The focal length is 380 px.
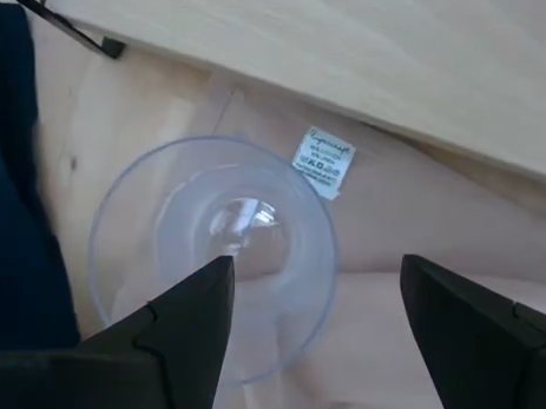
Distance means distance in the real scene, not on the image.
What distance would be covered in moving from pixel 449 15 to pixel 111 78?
158mm

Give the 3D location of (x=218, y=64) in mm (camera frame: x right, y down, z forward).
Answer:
(-20, -52, 142)

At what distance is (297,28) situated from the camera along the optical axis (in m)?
0.139

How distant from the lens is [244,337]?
173 millimetres

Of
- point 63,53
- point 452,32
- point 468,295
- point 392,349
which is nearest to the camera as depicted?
point 468,295

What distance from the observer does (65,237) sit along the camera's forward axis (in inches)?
7.62

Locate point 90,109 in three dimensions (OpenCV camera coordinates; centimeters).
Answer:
(-9.3, -4.9, 19.7)

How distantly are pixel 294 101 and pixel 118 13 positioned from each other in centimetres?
8.3

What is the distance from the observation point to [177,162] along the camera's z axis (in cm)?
18.8

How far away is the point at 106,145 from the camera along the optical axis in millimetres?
196

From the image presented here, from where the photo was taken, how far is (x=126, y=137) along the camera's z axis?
0.195m

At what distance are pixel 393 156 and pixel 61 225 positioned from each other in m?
0.168

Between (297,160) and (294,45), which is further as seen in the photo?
(297,160)

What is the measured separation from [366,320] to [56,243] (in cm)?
15.5

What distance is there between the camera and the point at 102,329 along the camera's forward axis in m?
0.192

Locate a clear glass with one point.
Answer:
[214, 252]

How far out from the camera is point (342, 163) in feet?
0.606
